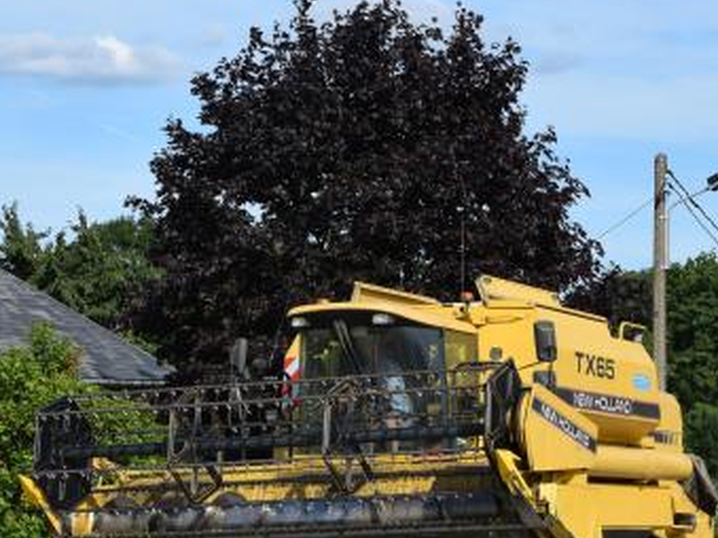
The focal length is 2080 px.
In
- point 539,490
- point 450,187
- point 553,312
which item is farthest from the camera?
point 450,187

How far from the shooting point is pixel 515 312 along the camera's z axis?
20.1 metres

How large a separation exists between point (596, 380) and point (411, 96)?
11.9 metres

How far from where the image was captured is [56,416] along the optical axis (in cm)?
1943

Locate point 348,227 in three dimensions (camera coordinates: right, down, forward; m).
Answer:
(-0.15, -0.60, 30.37)

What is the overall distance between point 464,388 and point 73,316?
98.2 feet

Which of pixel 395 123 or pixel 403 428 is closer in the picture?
pixel 403 428

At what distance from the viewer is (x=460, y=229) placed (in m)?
30.6

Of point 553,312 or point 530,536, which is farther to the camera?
point 553,312

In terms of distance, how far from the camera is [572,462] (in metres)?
17.6

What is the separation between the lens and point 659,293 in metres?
33.1

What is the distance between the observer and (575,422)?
59.0 ft

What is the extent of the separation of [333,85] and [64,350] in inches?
318

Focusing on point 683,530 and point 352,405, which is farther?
point 683,530

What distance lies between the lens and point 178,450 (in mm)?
18619

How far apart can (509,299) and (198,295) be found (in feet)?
38.7

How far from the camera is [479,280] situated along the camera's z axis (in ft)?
67.0

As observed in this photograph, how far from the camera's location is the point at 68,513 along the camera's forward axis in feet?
61.6

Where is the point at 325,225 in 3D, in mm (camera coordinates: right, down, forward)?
(-494, -635, 30559)

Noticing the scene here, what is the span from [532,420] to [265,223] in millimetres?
14431

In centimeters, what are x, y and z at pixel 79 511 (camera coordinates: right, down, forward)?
(-251, 218, 1869)

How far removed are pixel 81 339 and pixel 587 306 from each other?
51.1 feet

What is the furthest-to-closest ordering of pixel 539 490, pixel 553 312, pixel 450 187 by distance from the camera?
pixel 450 187 > pixel 553 312 > pixel 539 490
